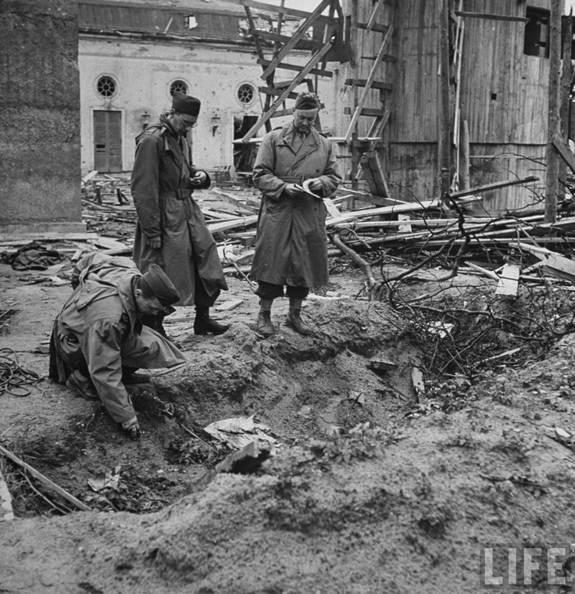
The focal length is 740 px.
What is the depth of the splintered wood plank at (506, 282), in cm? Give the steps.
Edges: (510, 264), (506, 296)
Real span ~ 35.9 cm
Span in the image = sqrt((510 - 506)**2 + (296 - 264)**2) = 32 px
Distance = focal length * real span / span in the image = 740 * 35.9 / 32 = 830.2 cm
